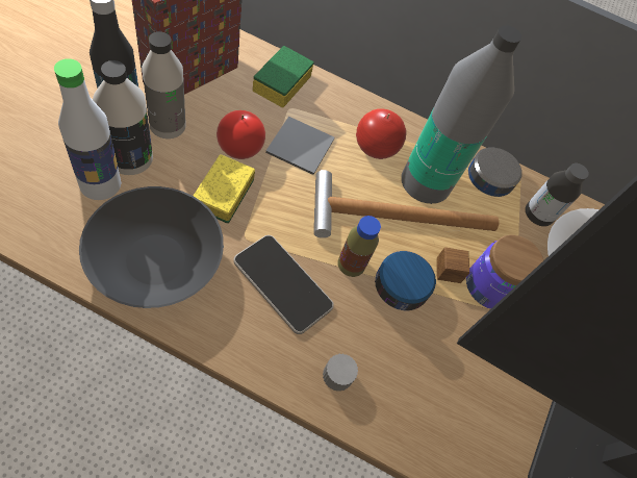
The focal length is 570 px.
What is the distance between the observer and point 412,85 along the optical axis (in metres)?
1.399

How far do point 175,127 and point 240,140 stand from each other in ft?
0.385

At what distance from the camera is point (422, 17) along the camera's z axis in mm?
1246

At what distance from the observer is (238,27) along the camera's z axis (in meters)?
0.942

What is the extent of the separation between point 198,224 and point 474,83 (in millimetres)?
424

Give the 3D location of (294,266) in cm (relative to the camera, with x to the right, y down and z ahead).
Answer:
(-3.6, 3.9, 82.9)

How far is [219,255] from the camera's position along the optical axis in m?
0.775

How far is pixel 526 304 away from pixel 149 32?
652 mm

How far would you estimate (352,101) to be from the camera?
3.369ft

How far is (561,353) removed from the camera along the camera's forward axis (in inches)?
23.92

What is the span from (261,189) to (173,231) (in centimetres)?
15.7

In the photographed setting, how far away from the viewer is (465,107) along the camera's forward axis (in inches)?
29.69

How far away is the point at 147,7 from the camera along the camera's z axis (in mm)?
804

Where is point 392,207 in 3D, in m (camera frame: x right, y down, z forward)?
(0.117, -0.049, 0.890)

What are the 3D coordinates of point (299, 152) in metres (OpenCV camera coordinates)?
(-0.032, -0.143, 0.939)

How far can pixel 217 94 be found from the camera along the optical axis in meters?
0.981
